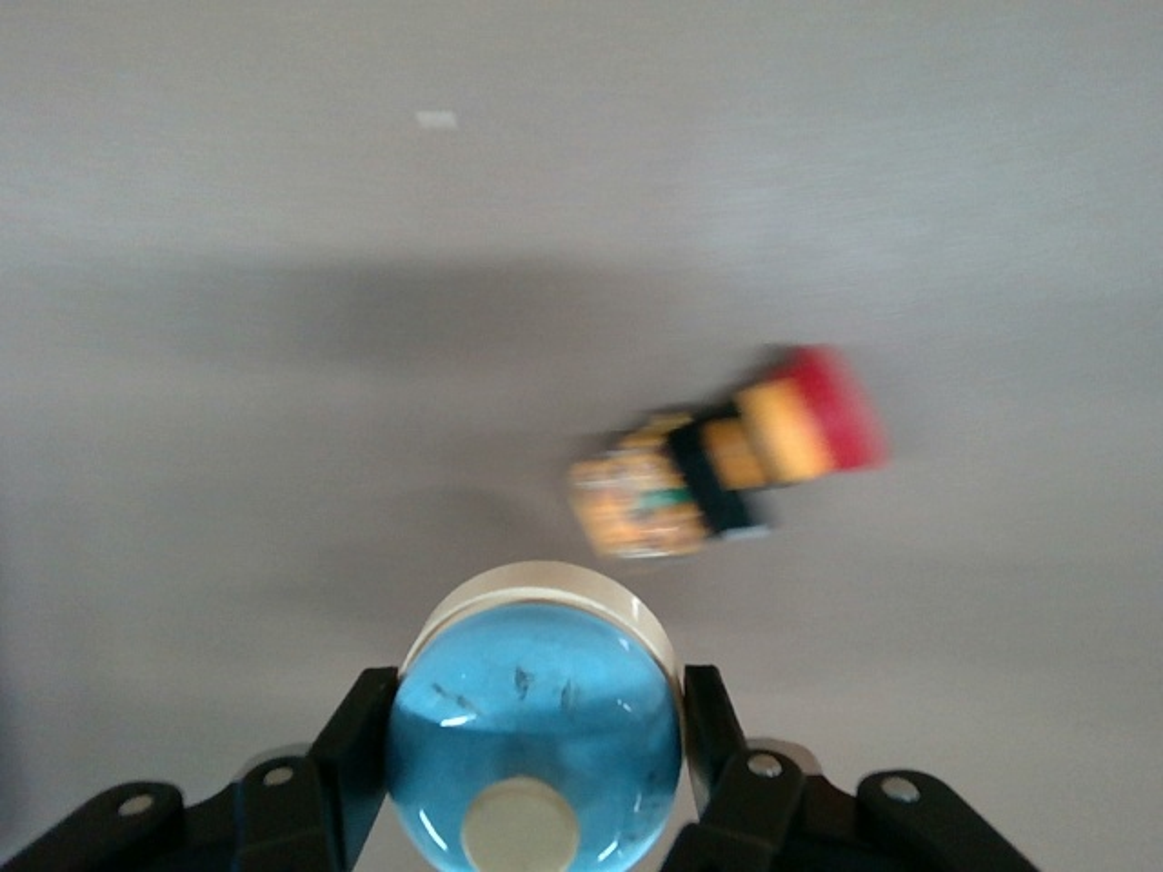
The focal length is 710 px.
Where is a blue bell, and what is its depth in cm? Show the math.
Pixel: (535, 718)
Edge pixels: (391, 716), (682, 716)
Size in the image = 682 - 391 = 291 px
True size ≈ 5.6 cm
Distance = focal length × true size / size in the image = 710 × 5.6 / 291 = 13.7 cm
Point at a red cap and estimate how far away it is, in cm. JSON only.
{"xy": [840, 409], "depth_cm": 18.4}
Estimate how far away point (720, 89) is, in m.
0.20
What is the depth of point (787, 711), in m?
0.24
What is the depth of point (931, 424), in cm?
21.3
